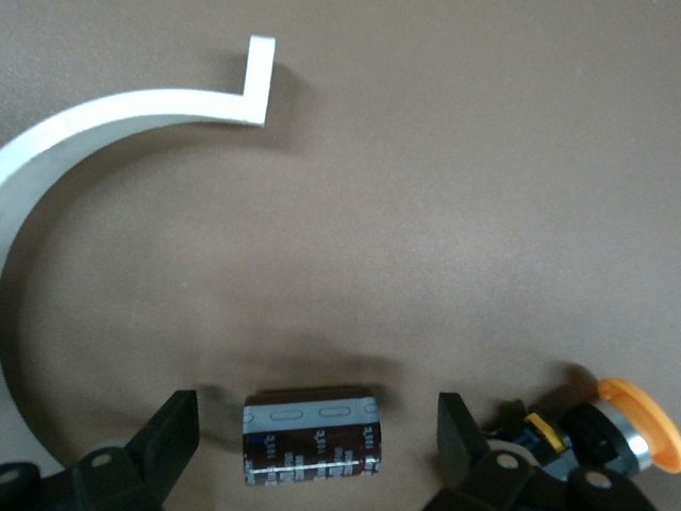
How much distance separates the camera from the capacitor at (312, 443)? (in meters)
Around 0.132m.
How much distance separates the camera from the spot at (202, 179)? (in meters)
Around 0.142m.
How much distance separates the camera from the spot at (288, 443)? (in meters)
Around 0.131m.
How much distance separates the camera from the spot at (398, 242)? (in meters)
Around 0.156m.
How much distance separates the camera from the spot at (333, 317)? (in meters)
Around 0.155m.
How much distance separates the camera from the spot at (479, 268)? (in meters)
Around 0.162m.
